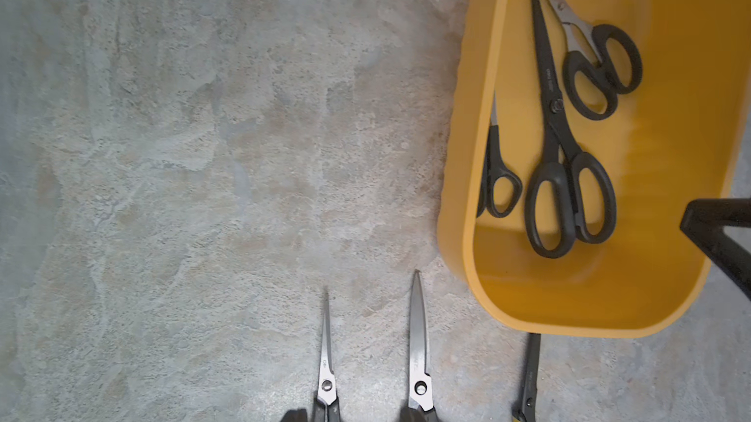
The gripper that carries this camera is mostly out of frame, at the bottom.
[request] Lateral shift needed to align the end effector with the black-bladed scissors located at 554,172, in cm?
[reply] 14 cm right
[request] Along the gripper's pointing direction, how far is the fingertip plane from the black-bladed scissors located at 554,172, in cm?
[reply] 16 cm
